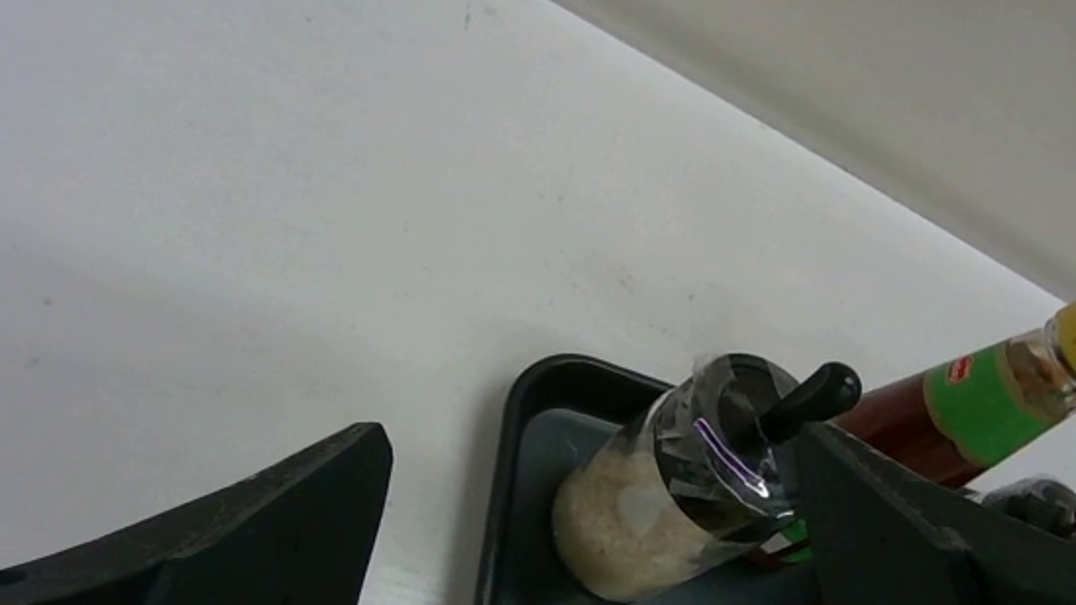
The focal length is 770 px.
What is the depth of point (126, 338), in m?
0.28
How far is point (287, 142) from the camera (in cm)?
35.3
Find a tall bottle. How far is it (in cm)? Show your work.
Location: (953, 419)
Edge pixels: (978, 352), (1020, 448)
Size in the image = √((1020 - 978)² + (448 - 352)²) = 105 px
Real size ≈ 3.6 cm
Depth = focal length · real size / size in the image = 770 · 3.6 / 105 = 26.4 cm
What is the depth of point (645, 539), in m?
0.27
